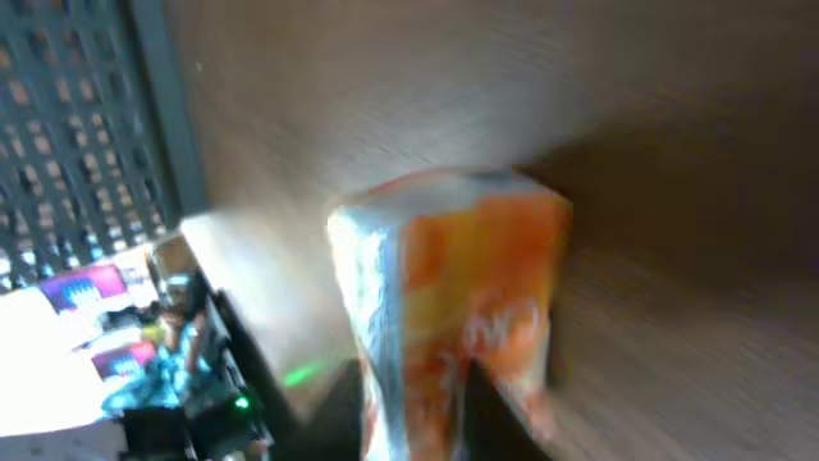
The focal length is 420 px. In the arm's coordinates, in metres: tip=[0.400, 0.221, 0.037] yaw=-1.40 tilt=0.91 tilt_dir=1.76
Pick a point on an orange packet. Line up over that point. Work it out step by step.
Orange packet: pixel (462, 295)
Going straight down, the gripper lands at: (533, 306)
Offset right in the picture ≈ 0.008 m, after correcting for the viewing angle (in raw pixels, the point is left of the landing spot)
Offset up in the picture ≈ 0.024 m
Picture right, in the arm's axes = (cos(yaw), sin(yaw)) = (cos(-1.40), sin(-1.40)) = (0.170, -0.985)
Picture up, in the arm's axes = (-sin(yaw), cos(yaw)) = (0.985, 0.170)
Move = offset right · picture right + offset up · picture up = 0.008 · (0.170, -0.985) + 0.024 · (0.985, 0.170) = (0.025, -0.004) m
New position = tip + move = (0.400, 0.221) + (0.025, -0.004) = (0.425, 0.217) m
Distance to move = √(0.025² + (-0.004)²) = 0.025 m
Lined up already (within 0.02 m)? 0.025 ≥ 0.02, so no
